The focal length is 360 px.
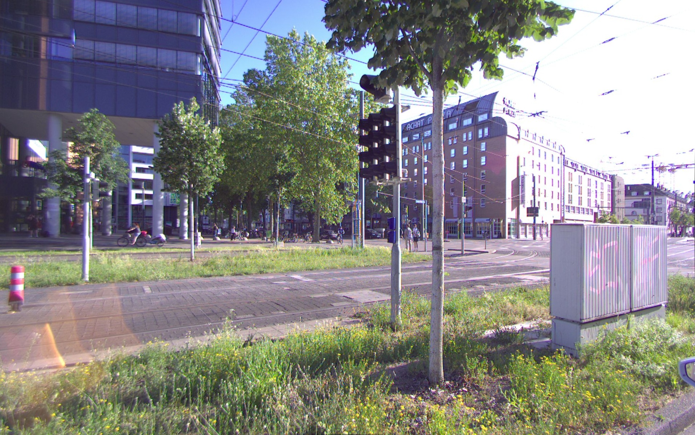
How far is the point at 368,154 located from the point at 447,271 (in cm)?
832

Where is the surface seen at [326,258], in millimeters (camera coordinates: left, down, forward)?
(1124, 1714, 16708)

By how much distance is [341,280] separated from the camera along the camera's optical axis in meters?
10.3

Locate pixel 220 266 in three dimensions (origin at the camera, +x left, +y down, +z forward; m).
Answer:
(4.68, 1.62, 12.93)

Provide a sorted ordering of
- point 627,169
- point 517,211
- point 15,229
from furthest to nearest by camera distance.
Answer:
point 517,211
point 15,229
point 627,169

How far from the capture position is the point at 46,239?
2525 centimetres

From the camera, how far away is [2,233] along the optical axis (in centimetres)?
2626

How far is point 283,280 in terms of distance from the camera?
10431 mm

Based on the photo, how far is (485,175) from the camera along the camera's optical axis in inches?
2833

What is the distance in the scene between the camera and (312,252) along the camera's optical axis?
1861 cm

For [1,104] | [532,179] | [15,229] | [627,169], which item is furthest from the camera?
[532,179]

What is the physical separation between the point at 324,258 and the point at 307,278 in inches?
226

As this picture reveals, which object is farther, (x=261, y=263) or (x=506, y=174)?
(x=506, y=174)

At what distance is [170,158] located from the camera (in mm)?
14043

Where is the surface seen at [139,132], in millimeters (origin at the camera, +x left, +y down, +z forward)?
(20369, -8163, 34470)

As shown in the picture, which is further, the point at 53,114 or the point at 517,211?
the point at 517,211

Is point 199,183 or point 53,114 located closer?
point 199,183

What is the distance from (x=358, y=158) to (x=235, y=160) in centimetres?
3720

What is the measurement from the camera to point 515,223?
236 ft

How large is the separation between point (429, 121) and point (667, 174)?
43715mm

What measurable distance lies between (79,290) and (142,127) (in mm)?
28915

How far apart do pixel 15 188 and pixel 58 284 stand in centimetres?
2776

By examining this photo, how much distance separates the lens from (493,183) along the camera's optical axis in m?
70.5
